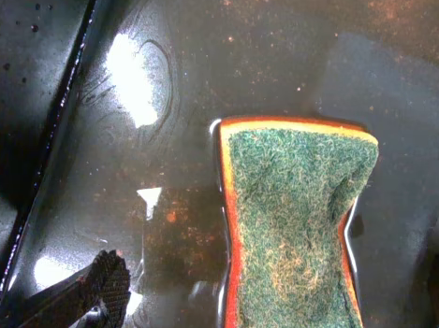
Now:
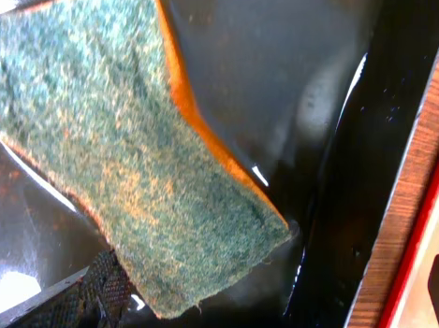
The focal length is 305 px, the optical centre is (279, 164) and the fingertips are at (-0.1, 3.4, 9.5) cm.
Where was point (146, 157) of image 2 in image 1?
[311, 251]
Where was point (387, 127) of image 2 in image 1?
out of view
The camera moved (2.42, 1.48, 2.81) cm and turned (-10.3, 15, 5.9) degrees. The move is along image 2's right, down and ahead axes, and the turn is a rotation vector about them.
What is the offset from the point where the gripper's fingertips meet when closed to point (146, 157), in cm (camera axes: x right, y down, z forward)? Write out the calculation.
Match in image 1: (311, 251)
Lens distortion: small
Without the rotation = (311, 251) rotated by (10.3, -15, -5.9) degrees = (237, 195)
Disparity in x = 237 - 146 = 91 px
Pixels from centre = 237 - 279 = -42 px
Depth = (focal length * move right - pixels from centre * move ahead) / disparity = (305 * 2.42 - (-42) * 2.81) / 91 = (738.1 - (-118.02)) / 91 = 856.12 / 91 = 9.4 cm
Right of the camera = (x - centre x) * depth / focal length = (146 - 279) * 9.4 / 305 = -4.1 cm
Down from the camera = (y - centre y) * depth / focal length = (157 - 164) * 9.4 / 305 = -0.2 cm
Offset = (right, down, depth) - fingertips = (-4.1, -0.2, 9.4) - (-0.1, 3.4, 9.5) = (-4.0, -3.6, -0.1) cm
Would the fingertips close on that exact spot? no
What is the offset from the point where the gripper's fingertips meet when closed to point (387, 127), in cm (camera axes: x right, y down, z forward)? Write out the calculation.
Match in image 1: out of view, so can't triangulate
Estimated depth ≈ 11.0 cm
Right of the camera = (x - centre x) * depth / focal length = (387 - 279) * 11.0 / 305 = 3.9 cm
Down from the camera = (y - centre y) * depth / focal length = (127 - 164) * 11.0 / 305 = -1.3 cm
Offset = (right, down, depth) - fingertips = (3.9, -1.3, 11.0) - (-0.1, 3.4, 9.5) = (4.0, -4.7, 1.5) cm
Would the fingertips close on that exact spot? no
